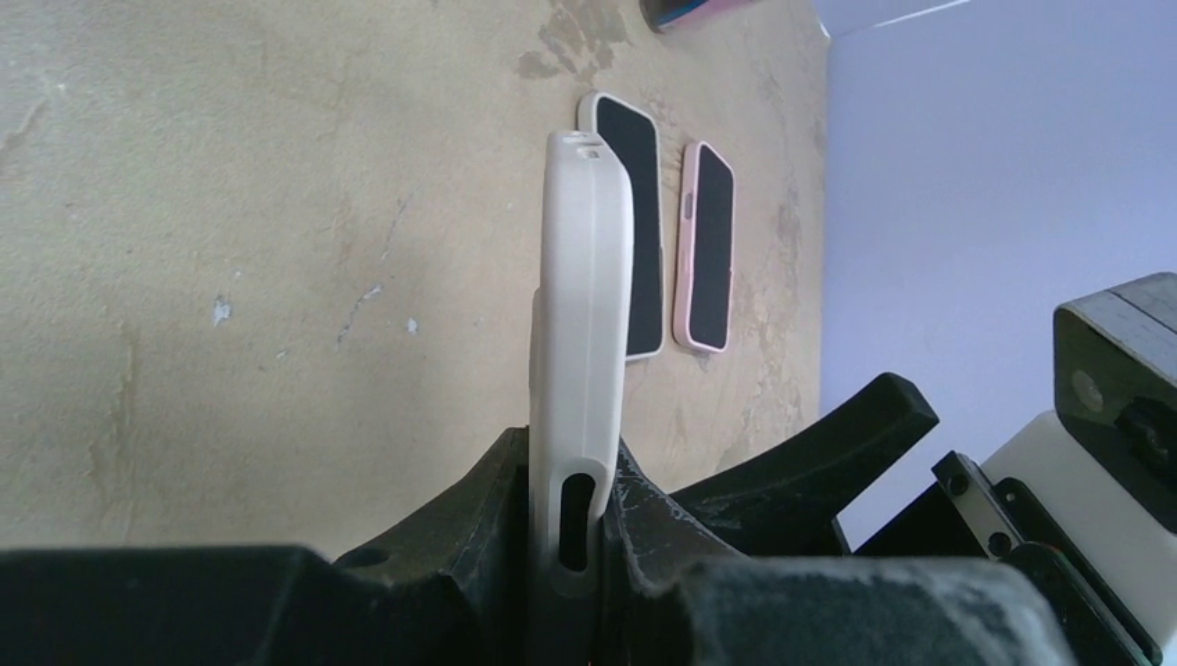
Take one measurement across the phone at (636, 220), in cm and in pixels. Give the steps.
Real size ≈ 15.1 cm
Endpoints: (610, 97), (663, 342)
Apparent size = √((663 − 610)² + (342 − 97)²) = 251 px
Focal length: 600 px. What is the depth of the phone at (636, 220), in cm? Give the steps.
Depth = focal length × real size / apparent size = 600 × 15.1 / 251 = 36.1 cm
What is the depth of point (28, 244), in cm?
14.3
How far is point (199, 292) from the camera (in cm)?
17.4
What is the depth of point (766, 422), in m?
0.580
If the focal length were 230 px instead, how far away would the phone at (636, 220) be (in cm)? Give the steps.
Depth = focal length × real size / apparent size = 230 × 15.1 / 251 = 13.8 cm
